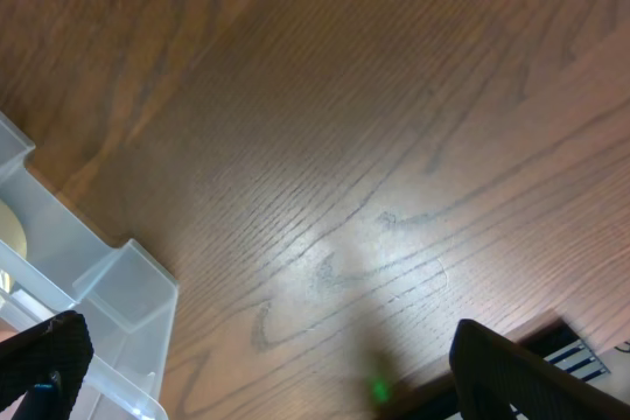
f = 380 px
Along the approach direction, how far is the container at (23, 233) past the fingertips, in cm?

20.8cm

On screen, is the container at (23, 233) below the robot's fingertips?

no

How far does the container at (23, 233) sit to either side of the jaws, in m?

left 0.206m

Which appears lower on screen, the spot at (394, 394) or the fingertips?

the spot at (394, 394)

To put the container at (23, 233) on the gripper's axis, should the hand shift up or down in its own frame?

down

